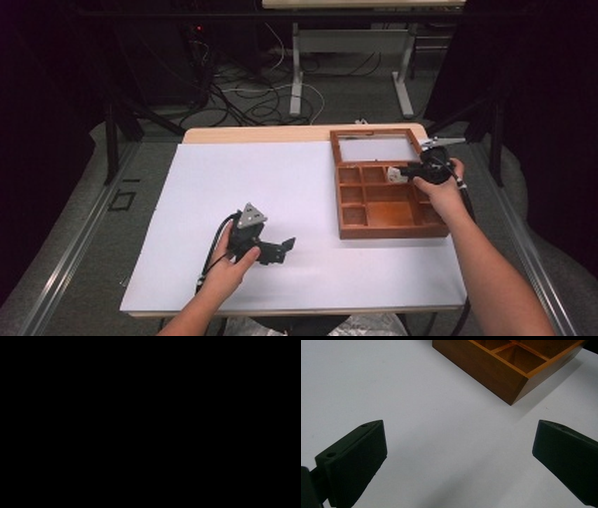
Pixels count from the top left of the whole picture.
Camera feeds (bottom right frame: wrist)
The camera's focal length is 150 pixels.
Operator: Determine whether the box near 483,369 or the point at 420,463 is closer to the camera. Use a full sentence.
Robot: Between the point at 420,463 and the box near 483,369, the nearer to the camera turns out to be the point at 420,463.
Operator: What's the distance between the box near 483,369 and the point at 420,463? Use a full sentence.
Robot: The real-world distance between the box near 483,369 and the point at 420,463 is approximately 167 millimetres.
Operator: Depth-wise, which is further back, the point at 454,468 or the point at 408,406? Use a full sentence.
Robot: Of the two, the point at 454,468 and the point at 408,406, the farther is the point at 408,406.
